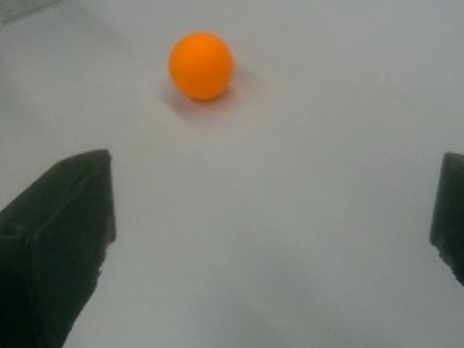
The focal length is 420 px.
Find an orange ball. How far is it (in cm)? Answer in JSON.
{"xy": [202, 61], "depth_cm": 24.5}
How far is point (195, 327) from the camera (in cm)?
17.6
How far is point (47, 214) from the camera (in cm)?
5.4
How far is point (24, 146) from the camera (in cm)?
25.2
